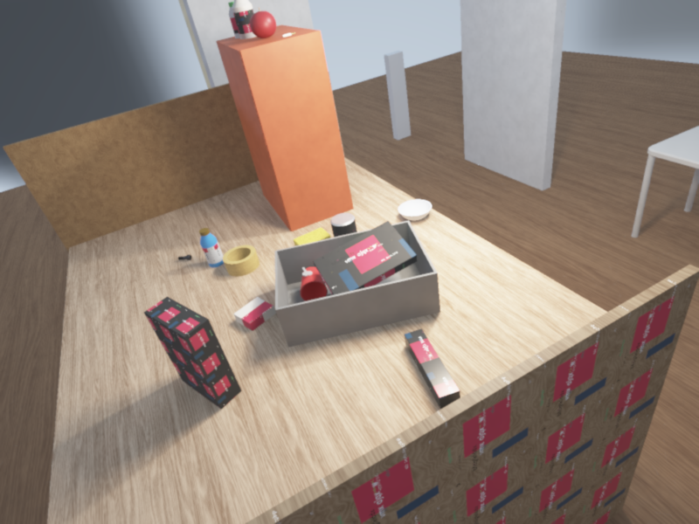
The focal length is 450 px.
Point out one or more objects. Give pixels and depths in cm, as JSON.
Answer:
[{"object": "bottle", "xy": [211, 248], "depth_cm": 141.6}, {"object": "bowl", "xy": [415, 209], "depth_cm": 152.6}, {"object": "box", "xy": [194, 350], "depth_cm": 87.6}]

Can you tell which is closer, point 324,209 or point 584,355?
point 584,355

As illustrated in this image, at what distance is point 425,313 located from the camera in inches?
43.19

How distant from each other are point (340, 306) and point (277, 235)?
23.36 inches

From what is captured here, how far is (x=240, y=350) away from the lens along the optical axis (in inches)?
43.79

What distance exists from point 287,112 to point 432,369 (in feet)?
2.90

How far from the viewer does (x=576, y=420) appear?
33.05 inches

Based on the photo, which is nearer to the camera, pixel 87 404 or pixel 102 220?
pixel 87 404

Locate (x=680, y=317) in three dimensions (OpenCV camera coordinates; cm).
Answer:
(62.0, 10.4, 84.6)

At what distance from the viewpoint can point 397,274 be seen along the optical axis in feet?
4.11

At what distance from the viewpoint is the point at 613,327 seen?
2.431 feet

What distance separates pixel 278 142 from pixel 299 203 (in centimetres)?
21.7

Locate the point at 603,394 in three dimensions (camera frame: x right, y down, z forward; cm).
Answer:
(47.4, 24.7, 84.2)

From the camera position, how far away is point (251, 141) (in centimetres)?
163.9

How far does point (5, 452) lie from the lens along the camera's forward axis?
180.4 centimetres

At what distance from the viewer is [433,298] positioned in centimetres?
107.5

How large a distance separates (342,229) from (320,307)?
35.2cm

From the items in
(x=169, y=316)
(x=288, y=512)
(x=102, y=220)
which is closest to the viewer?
(x=288, y=512)
